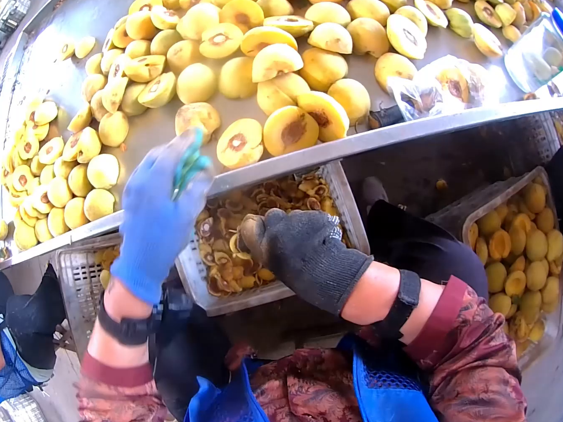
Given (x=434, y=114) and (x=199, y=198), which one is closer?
(x=199, y=198)

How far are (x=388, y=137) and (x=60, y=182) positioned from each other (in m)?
0.555

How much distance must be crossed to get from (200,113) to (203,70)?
75 mm

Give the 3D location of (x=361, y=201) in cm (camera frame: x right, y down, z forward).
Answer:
(21.7, -2.7, 67.8)

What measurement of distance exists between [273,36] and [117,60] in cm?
31.7

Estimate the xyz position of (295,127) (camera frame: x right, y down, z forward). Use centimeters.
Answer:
(1.9, -9.8, 29.5)

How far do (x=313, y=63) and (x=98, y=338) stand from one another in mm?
410

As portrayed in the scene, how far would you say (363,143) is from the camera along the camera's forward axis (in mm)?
273

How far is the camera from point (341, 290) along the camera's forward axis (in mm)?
220

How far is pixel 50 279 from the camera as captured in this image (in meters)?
0.491

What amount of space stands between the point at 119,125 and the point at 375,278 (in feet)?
1.408

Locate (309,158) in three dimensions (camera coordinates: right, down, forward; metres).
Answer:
(0.032, -0.058, 0.281)

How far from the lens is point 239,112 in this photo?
1.164 ft

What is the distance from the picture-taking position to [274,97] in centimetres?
30.3

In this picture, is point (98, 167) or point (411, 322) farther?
point (98, 167)

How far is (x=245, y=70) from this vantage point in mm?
323

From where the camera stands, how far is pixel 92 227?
1.042ft

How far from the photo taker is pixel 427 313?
0.195 m

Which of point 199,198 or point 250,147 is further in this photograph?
point 250,147

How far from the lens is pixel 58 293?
0.514 meters

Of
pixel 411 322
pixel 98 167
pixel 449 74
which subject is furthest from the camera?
pixel 98 167

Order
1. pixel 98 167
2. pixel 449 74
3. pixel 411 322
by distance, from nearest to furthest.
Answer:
pixel 411 322 → pixel 449 74 → pixel 98 167

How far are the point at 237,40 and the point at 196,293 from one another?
1.533 feet
